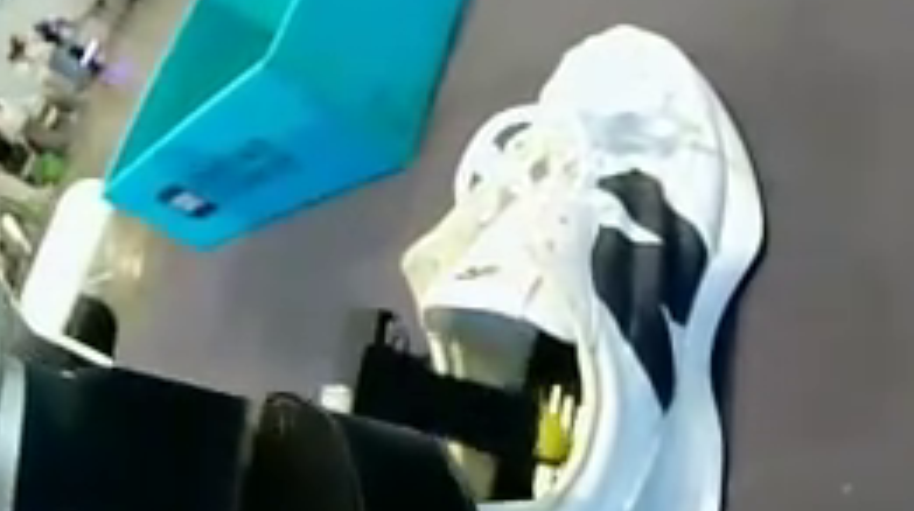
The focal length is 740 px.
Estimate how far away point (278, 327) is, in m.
0.570
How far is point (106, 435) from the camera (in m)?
0.127
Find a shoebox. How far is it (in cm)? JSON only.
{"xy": [288, 92], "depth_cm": 45.2}
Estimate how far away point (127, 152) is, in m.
0.669
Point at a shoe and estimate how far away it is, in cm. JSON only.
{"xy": [600, 229], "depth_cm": 27.2}
